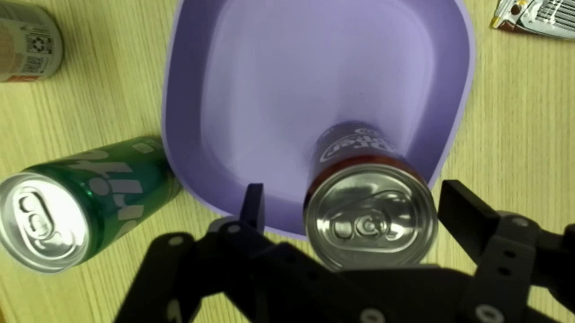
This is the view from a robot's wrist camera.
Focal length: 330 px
[request] Is the can lid near 373,215 nearer than 8 centimetres to the camera or not? Write 1 for yes and 0 for no.
[reply] 0
[request] Is pixel 419,160 nearer than 30 centimetres to the camera or not? Write 1 for yes and 0 for no.
[reply] 1
[request] Is the green Sprite can near 112,184 nearer than 8 centimetres to the camera or not? Write 1 for yes and 0 for no.
[reply] 0
[request] Is pixel 420,288 nearer than 5 centimetres to the camera or not? Write 1 for yes and 0 for no.
[reply] 0
[request] Is pixel 413,143 nearer than 49 centimetres to the camera or not? Write 1 for yes and 0 for no.
[reply] 1
